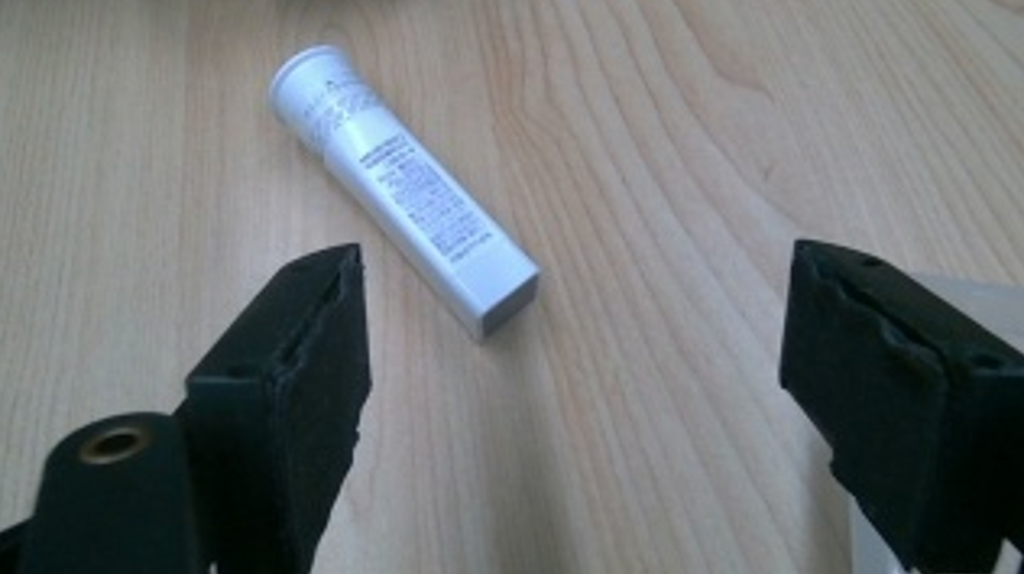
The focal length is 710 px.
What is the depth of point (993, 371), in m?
0.07
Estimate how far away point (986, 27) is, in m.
0.23
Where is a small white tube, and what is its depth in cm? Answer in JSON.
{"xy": [403, 189], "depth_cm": 17.3}
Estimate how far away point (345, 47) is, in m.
0.22
